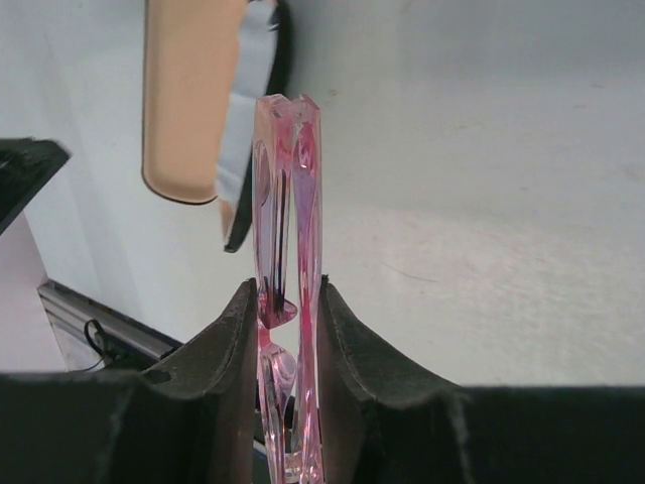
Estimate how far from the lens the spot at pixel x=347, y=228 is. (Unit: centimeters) The spot at pixel x=347, y=228 sits about 27.3 centimeters away.
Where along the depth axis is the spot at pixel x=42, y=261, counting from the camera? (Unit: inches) The depth is 25.7 inches.
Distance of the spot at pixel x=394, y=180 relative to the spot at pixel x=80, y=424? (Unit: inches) I'd say 8.8 inches.
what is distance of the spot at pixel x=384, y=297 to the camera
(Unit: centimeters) Around 27.6 centimeters.
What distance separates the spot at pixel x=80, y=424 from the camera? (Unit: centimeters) Estimated at 3.0 centimeters.
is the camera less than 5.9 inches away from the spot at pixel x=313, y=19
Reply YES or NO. NO
